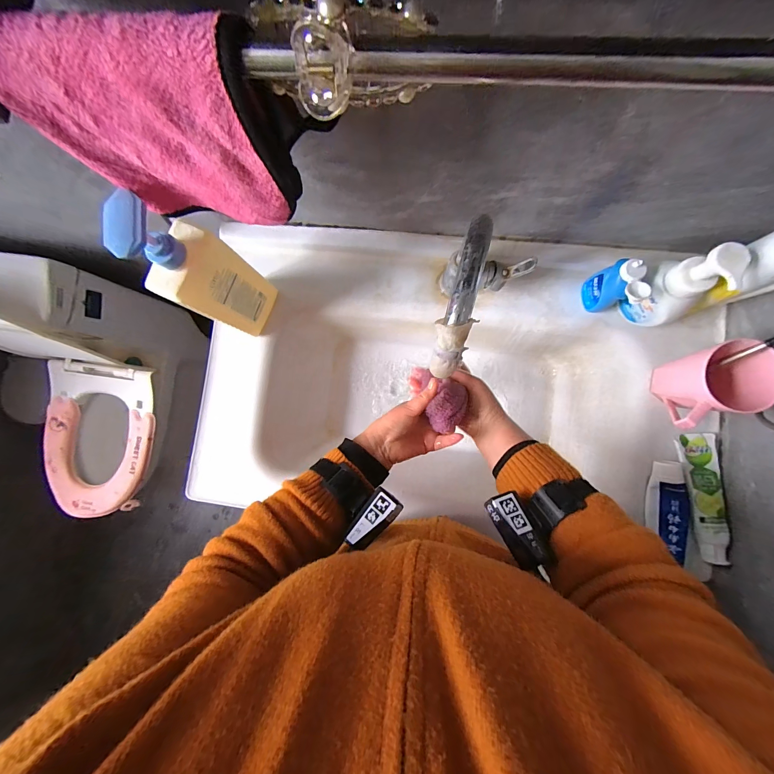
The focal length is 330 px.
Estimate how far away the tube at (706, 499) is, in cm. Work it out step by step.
Edges: (694, 432), (713, 565)
Physical size ≈ 18.7 cm
Size in pixels = sqrt((713 - 694)^2 + (565 - 432)^2) = 134 px
Distance from the camera = focal length * physical size / size in pixels = 330 * 18.7 / 134 = 46.1 cm
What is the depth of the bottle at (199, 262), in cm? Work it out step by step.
Edges: (101, 222), (272, 309)
Physical size ≈ 24.3 cm
Size in pixels = sqrt((272 - 101)^2 + (309 - 222)^2) = 192 px
Distance from the camera = focal length * physical size / size in pixels = 330 * 24.3 / 192 = 41.8 cm
